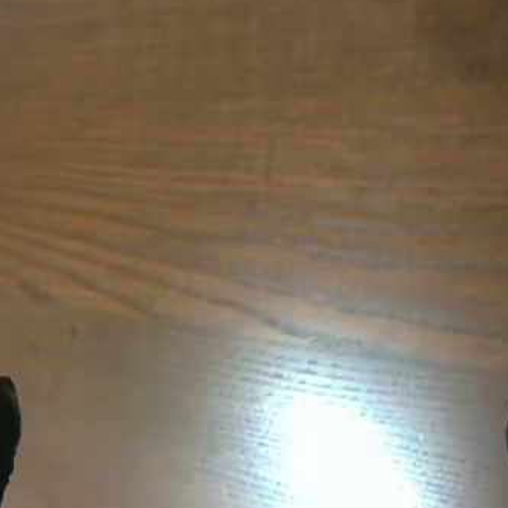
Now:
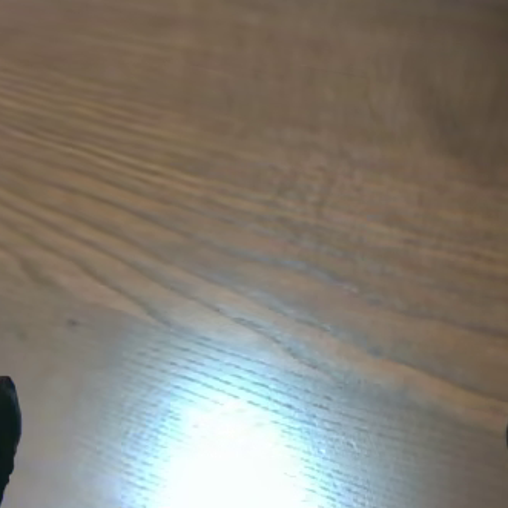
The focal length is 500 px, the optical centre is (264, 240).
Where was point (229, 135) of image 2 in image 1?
[171, 122]
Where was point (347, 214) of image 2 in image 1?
[295, 174]
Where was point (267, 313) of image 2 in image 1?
[240, 289]
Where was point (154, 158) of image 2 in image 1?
[110, 160]
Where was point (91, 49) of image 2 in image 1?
[36, 70]
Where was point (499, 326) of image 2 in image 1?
[468, 259]
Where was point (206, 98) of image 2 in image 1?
[143, 91]
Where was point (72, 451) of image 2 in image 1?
[97, 450]
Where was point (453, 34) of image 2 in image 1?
out of view
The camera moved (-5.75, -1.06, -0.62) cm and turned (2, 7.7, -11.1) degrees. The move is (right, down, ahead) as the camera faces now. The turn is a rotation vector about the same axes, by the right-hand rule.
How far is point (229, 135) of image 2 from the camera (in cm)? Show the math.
In image 1: (171, 122)
Lens distortion: small
Without the rotation = (171, 122) rotated by (-2, -7.7, 11.1) degrees = (125, 114)
Disparity in x = 125 − 229 = -104 px
Pixels from centre = 125 − 264 = -139 px
Depth = (focal length × move right − pixels from centre × move ahead) ÷ disparity = (500 × (-5.75) − (-139) × (-0.62)) ÷ (-104) = (-2875 − 86.18) ÷ (-104) = -2961.18 ÷ (-104) = 28.5 cm
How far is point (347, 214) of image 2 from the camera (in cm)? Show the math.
In image 1: (295, 174)
Lens distortion: small
Without the rotation = (295, 174) rotated by (-2, -7.7, 11.1) degrees = (239, 192)
Disparity in x = 239 − 347 = -108 px
Pixels from centre = 239 − 264 = -25 px
Depth = (focal length × move right − pixels from centre × move ahead) ÷ disparity = (500 × (-5.75) − (-25) × (-0.62)) ÷ (-108) = (-2875 − 15.5) ÷ (-108) = -2890.5 ÷ (-108) = 26.8 cm
